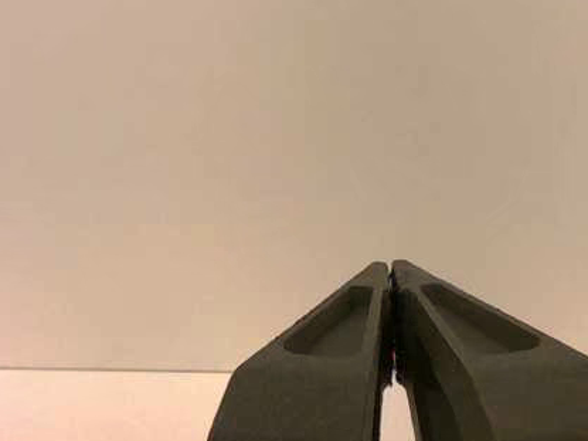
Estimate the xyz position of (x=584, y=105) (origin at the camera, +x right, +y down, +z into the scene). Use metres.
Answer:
(0.262, -0.103, 0.515)

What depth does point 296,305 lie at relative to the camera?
2.094 feet

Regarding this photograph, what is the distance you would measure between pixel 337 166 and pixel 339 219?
5.4cm

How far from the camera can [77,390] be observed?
0.716 meters

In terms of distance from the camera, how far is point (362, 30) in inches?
20.16

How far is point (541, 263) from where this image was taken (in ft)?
1.900

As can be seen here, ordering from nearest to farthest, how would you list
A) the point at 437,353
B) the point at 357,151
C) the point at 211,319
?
1. the point at 437,353
2. the point at 357,151
3. the point at 211,319

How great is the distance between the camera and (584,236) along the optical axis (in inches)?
22.24

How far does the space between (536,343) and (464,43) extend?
466 millimetres

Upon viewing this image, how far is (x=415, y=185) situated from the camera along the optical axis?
1.848 ft

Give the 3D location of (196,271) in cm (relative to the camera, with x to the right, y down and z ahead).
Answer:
(-9.9, 5.2, 63.7)

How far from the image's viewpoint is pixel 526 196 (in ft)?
1.823

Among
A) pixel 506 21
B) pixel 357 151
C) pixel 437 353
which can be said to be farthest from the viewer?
pixel 357 151

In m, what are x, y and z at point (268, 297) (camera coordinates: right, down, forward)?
(-0.025, 0.079, 0.639)

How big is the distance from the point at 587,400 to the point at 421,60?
48.0 centimetres

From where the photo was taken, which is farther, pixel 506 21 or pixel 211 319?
pixel 211 319

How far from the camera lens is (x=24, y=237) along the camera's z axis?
0.648m

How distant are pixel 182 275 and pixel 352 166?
8.47 inches

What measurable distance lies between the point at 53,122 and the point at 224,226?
189mm

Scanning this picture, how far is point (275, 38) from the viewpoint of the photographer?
0.525 meters

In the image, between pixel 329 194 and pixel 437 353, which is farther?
pixel 329 194

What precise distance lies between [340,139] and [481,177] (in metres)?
0.137
